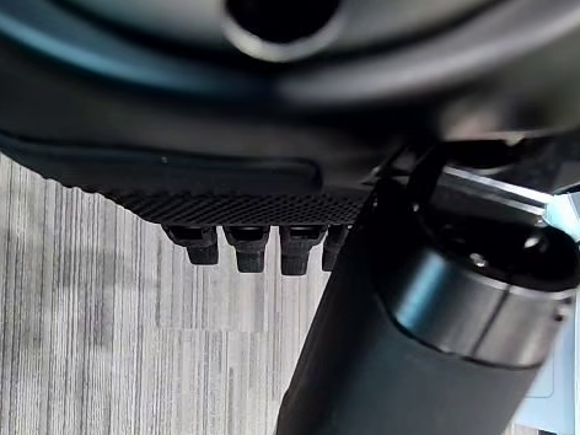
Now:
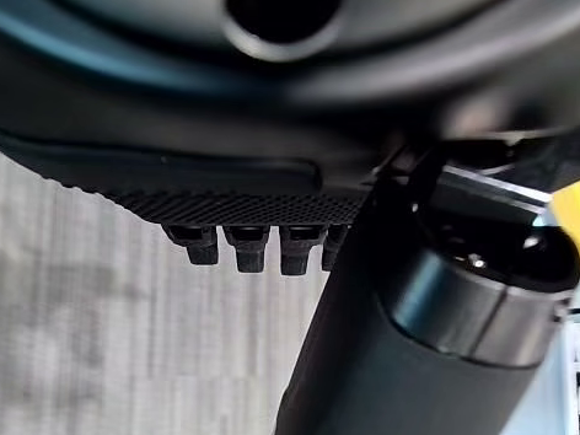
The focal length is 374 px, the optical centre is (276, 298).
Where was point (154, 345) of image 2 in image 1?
[160, 297]
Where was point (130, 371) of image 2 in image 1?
[138, 321]
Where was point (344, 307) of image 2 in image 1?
on the gripper
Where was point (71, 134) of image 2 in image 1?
on the gripper
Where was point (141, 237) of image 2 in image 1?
hidden
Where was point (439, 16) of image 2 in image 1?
on the gripper
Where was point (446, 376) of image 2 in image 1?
on the gripper
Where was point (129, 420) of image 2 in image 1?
[138, 368]
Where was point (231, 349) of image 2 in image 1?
[237, 304]
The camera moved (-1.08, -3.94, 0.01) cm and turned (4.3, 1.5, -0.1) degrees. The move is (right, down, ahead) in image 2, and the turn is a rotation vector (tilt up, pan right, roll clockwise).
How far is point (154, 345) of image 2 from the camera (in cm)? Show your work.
Match in image 1: (160, 297)
Lens distortion: small
With the camera's turn undone = (160, 297) rotated by (-4.3, -1.5, 0.1) degrees = (149, 325)
Shift in y = 325 - 345 = -20 px
Pixels from centre = 325 - 298 = 27 px
Depth = (focal length * move down - pixels from centre * move ahead) / shift = (374 * (-3.94) - 27 * 0.01) / (-20) = (-1473.56 - 0.27) / (-20) = -1473.83 / (-20) = 73.7 cm
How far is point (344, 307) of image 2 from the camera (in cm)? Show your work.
Match in image 1: it moves with the camera, so can't triangulate
Depth by eye ≈ 6.5 cm
